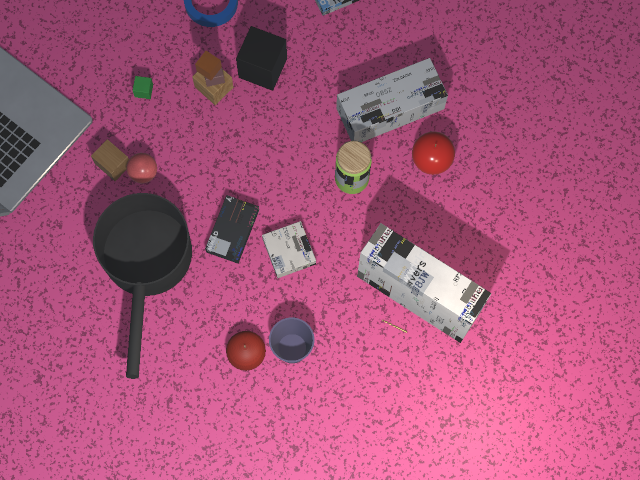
Operator: How far off is the pot @ (142, 255) from the spot at pixel (306, 264)?
[1] 2ft
[2] 1ft
Robot: 2
Operator: What depth does the camera see the spot at pixel (243, 74) at?
[1] 16ft
[2] 8ft
Robot: 2
Operator: From the camera, how far is the ball @ (141, 167)?
[1] 14ft
[2] 26ft
[3] 8ft
Robot: 3
